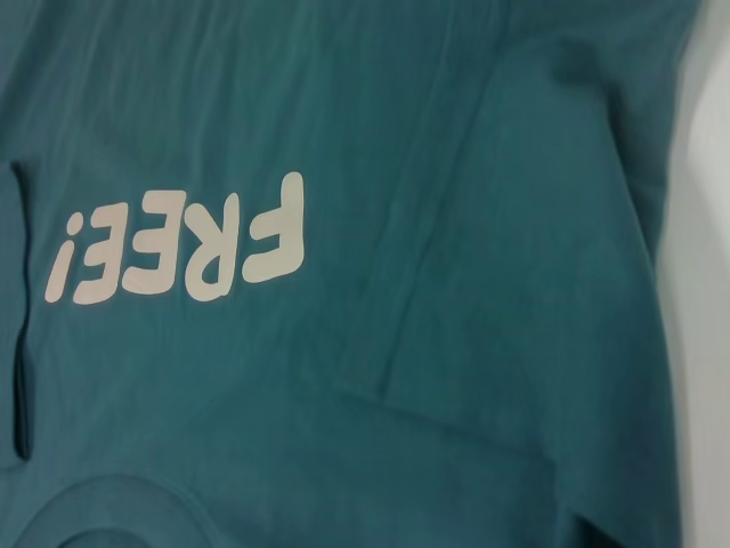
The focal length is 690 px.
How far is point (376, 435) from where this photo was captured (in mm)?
255

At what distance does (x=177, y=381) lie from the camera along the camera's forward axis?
31.7 cm

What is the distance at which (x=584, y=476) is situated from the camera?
0.212 metres

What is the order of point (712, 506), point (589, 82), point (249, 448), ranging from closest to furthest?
point (712, 506), point (589, 82), point (249, 448)

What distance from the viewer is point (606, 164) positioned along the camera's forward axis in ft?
0.747

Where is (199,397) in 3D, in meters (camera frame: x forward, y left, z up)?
(0.307, 0.076, -0.053)

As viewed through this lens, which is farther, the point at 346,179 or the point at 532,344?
the point at 346,179

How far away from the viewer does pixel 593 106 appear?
236mm

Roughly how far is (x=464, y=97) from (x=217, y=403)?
165mm

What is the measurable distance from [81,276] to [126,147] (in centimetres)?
7.5

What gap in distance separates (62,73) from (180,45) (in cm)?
10.6

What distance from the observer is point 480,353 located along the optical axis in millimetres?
242

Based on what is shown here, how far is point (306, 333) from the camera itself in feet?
0.935

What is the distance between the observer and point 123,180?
1.241 feet

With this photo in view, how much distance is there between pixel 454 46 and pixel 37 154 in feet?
0.927

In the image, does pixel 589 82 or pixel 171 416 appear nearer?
pixel 589 82

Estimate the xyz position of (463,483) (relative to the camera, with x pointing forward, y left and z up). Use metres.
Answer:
(0.234, -0.031, -0.069)
